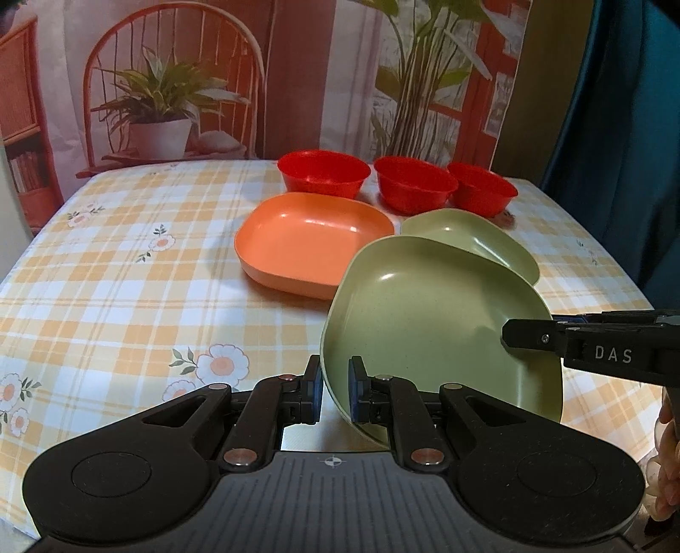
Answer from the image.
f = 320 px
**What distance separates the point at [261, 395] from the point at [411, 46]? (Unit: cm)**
60.2

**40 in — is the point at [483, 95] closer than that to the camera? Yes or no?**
Yes

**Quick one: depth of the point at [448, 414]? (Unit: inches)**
3.1

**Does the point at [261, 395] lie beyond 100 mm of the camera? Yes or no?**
No

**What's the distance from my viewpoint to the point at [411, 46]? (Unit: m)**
0.434

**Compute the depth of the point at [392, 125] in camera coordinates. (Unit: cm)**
54.9

